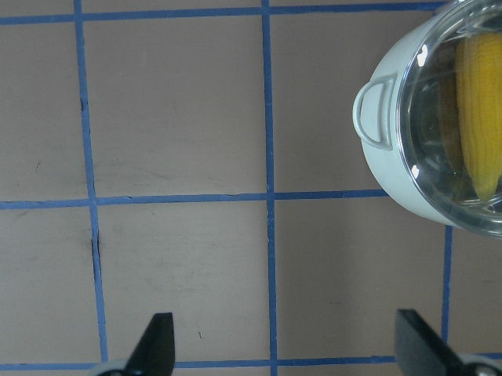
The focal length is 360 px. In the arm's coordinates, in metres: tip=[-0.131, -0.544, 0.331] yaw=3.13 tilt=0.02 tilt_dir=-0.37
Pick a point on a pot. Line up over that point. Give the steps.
Pot: pixel (409, 117)
Going straight down, the gripper lands at: (266, 207)
Error right in the picture ≈ 0.136 m
Error up in the picture ≈ 0.107 m
Picture right, in the arm's axes = (cos(yaw), sin(yaw)) = (cos(3.13), sin(3.13)) = (-1.000, 0.012)
Picture up, in the arm's axes = (-sin(yaw), cos(yaw)) = (-0.012, -1.000)
Move = error right * picture right + error up * picture up = 0.136 * (-1.000, 0.012) + 0.107 * (-0.012, -1.000) = (-0.137, -0.105) m
Target = tip + move = (-0.131, -0.544) + (-0.137, -0.105) = (-0.268, -0.649) m
Length of the move = sqrt((-0.137)^2 + (-0.105)^2) = 0.173 m
Lined up to begin with (within 0.02 m)? 0.173 >= 0.02, so no
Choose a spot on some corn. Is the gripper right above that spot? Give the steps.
Corn: pixel (478, 54)
Going straight down, the gripper lands at: (266, 207)
Error right in the picture ≈ 0.221 m
Error up in the picture ≈ 0.175 m
Picture right, in the arm's axes = (cos(yaw), sin(yaw)) = (cos(3.13), sin(3.13)) = (-1.000, 0.012)
Picture up, in the arm's axes = (-sin(yaw), cos(yaw)) = (-0.012, -1.000)
Move = error right * picture right + error up * picture up = 0.221 * (-1.000, 0.012) + 0.175 * (-0.012, -1.000) = (-0.223, -0.172) m
Target = tip + move = (-0.131, -0.544) + (-0.223, -0.172) = (-0.354, -0.716) m
Length of the move = sqrt((-0.223)^2 + (-0.172)^2) = 0.282 m
Lined up (within 0.02 m)? 0.282 >= 0.02, so no
